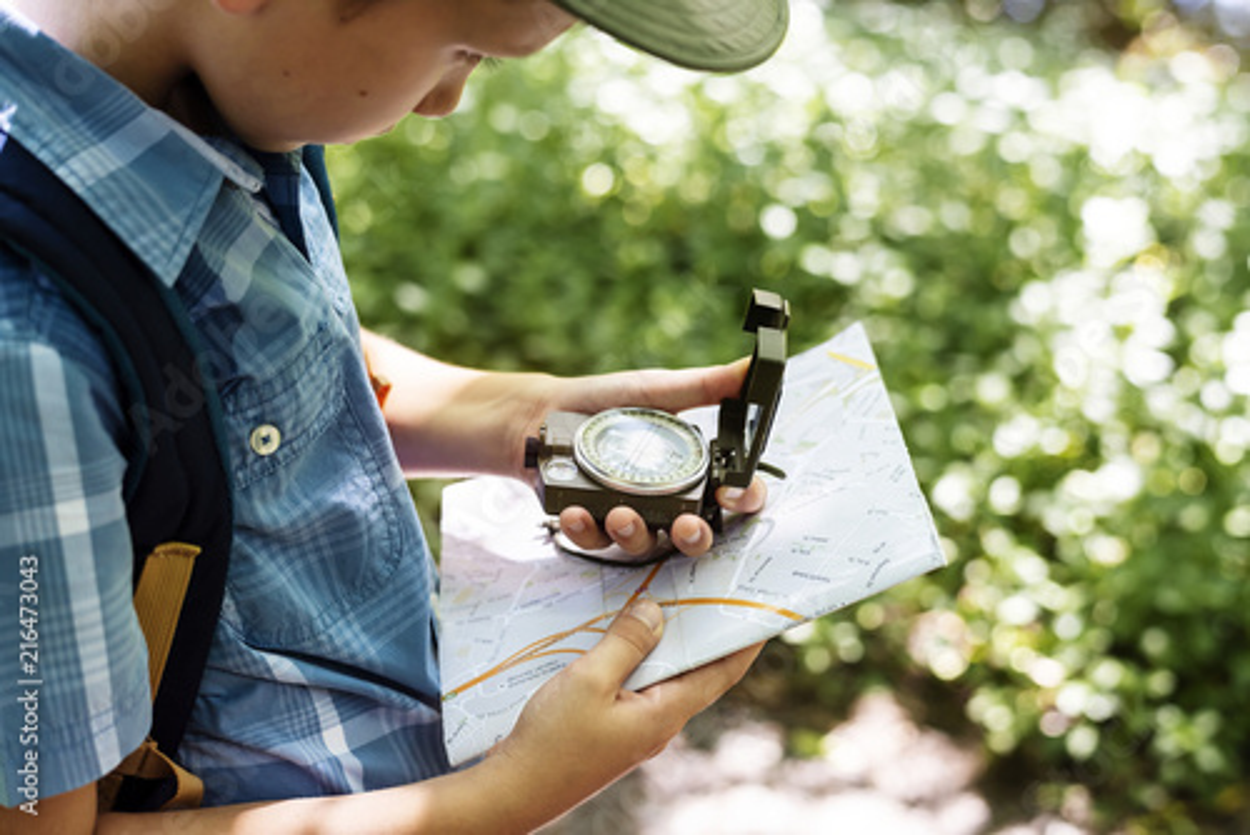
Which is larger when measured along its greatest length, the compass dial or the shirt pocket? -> shirt pocket
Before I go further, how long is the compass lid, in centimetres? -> 7.1
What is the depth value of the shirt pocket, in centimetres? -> 60.6
